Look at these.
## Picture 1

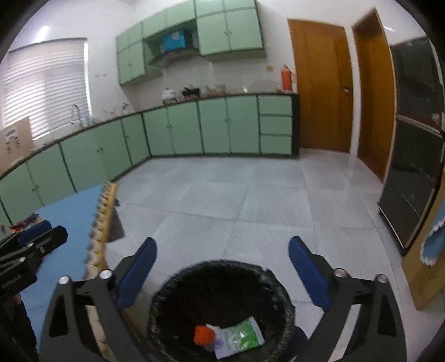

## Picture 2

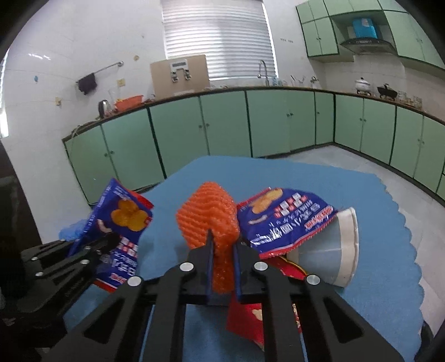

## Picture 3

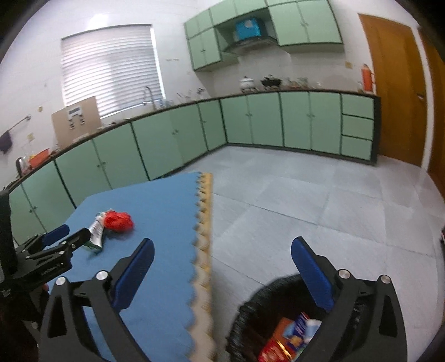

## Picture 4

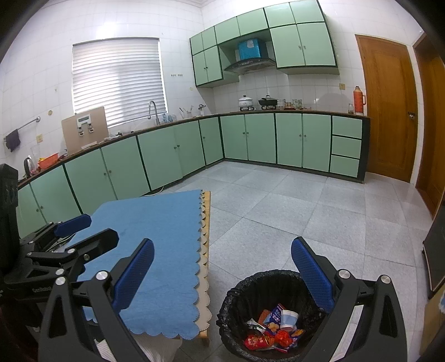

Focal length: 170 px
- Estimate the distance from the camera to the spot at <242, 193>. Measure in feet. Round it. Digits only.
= 6
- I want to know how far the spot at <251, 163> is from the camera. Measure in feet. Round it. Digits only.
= 8
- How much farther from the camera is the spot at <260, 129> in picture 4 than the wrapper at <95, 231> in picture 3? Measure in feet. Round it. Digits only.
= 6
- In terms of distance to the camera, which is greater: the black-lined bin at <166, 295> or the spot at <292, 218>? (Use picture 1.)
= spot at <292, 218>
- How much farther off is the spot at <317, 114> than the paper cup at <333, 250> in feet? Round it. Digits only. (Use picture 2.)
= 5
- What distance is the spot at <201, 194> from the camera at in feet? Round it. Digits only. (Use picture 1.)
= 5
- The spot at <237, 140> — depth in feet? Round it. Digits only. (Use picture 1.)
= 6
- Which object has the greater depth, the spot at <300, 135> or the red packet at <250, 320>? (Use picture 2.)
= spot at <300, 135>
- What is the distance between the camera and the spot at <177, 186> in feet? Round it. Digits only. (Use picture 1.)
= 5
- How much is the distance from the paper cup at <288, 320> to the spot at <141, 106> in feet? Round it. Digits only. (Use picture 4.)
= 9
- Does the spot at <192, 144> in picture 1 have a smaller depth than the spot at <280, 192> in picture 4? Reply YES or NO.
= NO.
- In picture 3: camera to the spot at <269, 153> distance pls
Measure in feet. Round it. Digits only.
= 7
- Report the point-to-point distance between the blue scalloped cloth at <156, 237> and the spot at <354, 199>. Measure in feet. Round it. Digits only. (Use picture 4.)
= 6
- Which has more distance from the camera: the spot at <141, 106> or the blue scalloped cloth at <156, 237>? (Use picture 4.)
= spot at <141, 106>
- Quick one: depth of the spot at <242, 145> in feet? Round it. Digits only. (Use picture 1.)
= 7
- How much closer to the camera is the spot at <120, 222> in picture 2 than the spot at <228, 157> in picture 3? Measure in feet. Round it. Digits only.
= 6
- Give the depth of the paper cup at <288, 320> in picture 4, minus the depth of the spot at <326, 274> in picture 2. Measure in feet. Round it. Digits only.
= 1
